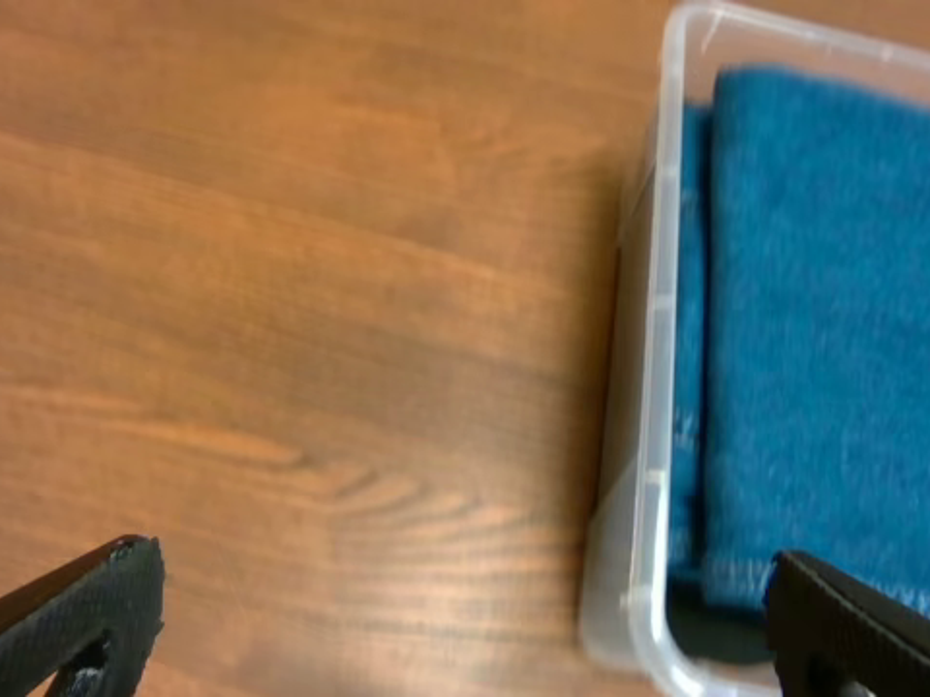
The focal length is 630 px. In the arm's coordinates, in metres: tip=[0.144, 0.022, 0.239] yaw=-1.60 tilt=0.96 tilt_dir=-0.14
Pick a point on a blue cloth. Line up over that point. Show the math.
Blue cloth: pixel (892, 465)
Where the gripper would land: (385, 654)
Gap right in the picture ≈ 0.215 m
Gap up in the picture ≈ 0.072 m
Picture right, in the arm's axes = (cos(yaw), sin(yaw)) = (cos(-1.60), sin(-1.60)) = (-0.029, -1.000)
Picture up, in the arm's axes = (-sin(yaw), cos(yaw)) = (1.000, -0.029)
Move = gap right * picture right + gap up * picture up = 0.215 * (-0.029, -1.000) + 0.072 * (1.000, -0.029) = (0.066, -0.217) m
Target = tip + move = (0.144, 0.022) + (0.066, -0.217) = (0.210, -0.195) m
Distance to move = sqrt(0.066^2 + (-0.217)^2) = 0.227 m
Lined up before moving (within 0.02 m)? 0.227 >= 0.02, so no
